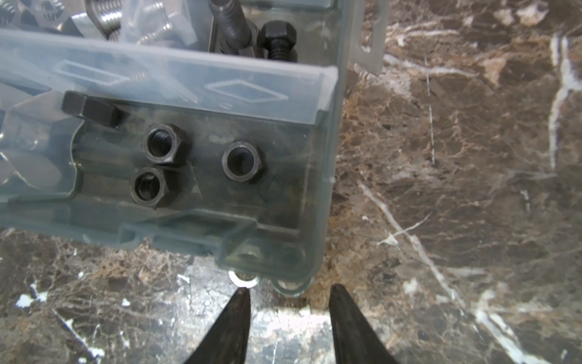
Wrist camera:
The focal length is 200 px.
### Estimate the silver nut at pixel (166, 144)'s position minus the fingertip point, component-wise along the camera axes x right, y up, z backward, in metres.
(-0.071, 0.070, -0.024)

### How would the fingertips need to move, in metres along the camera axes x right, y up, z backward, to reach the black screw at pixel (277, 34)? Give x, y, z.
(-0.006, 0.120, -0.010)

